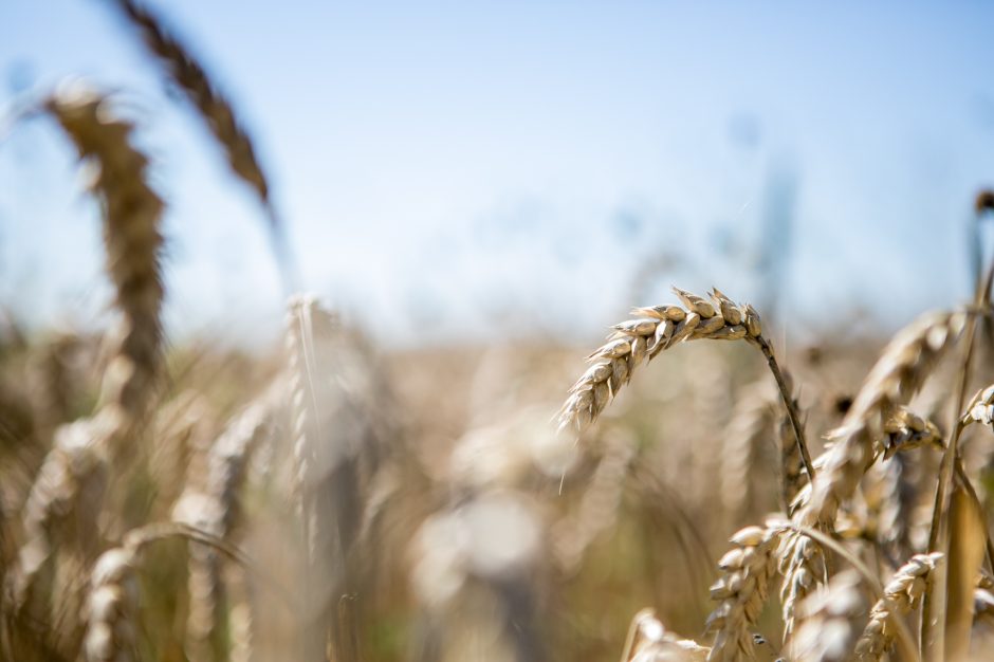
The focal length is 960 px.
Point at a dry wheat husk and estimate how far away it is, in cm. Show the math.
Pixel: (862, 445)
Endpoints: (786, 636), (935, 315)
Span in pixels = √((935 - 786)² + (636 - 315)²) = 354 px
Actual span ≈ 9.0 cm
Distance from the camera = focal length × actual span / span in pixels = 960 × 9.0 / 354 = 24.4 cm
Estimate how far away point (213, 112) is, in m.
0.309
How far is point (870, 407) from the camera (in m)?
0.237
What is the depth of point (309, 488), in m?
0.296
